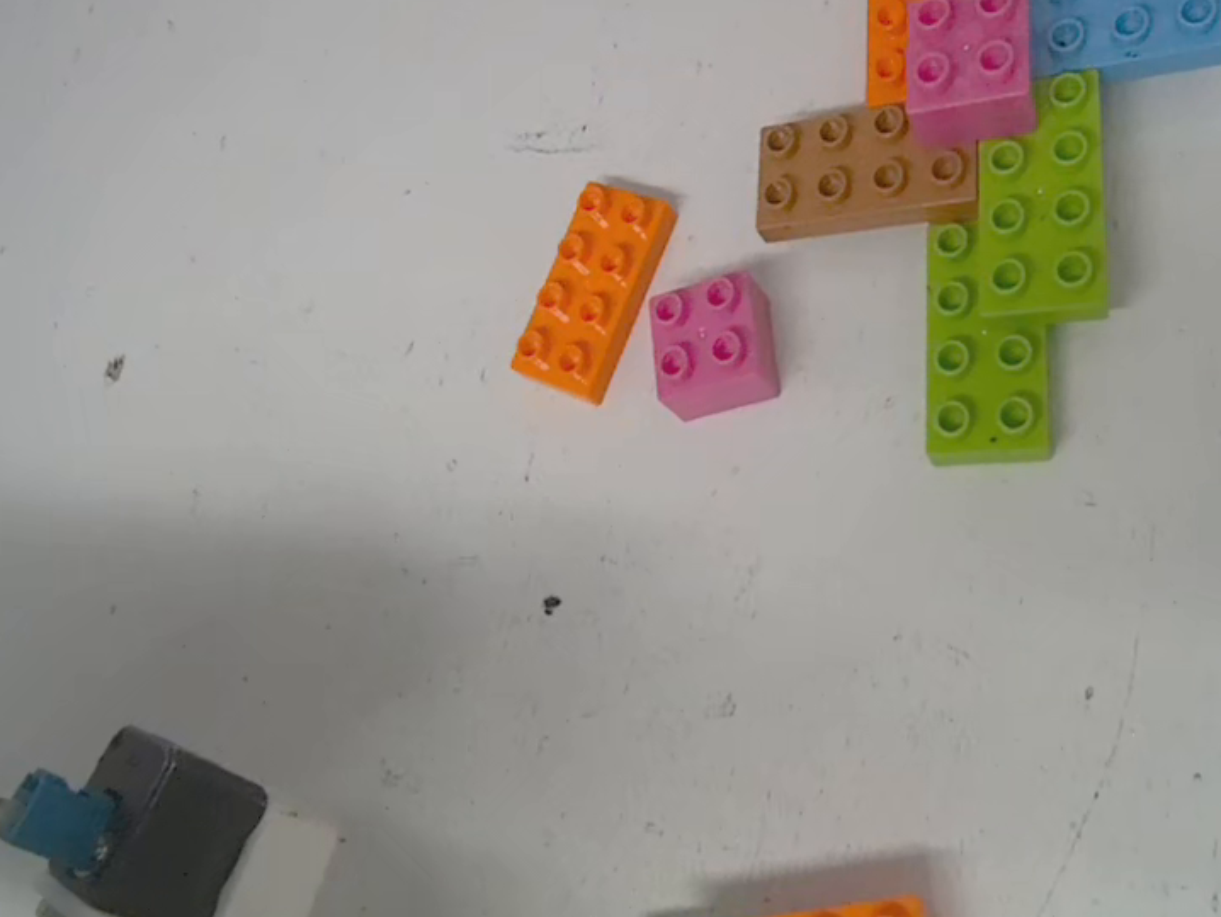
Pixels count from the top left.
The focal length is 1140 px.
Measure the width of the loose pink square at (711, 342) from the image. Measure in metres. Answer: Just about 0.033 metres.
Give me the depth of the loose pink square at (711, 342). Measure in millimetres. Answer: It's 312 millimetres away.
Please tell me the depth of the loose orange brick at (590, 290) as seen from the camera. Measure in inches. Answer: Maybe 13.6 inches.
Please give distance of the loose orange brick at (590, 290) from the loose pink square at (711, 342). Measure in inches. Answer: Around 1.9 inches, point to point.
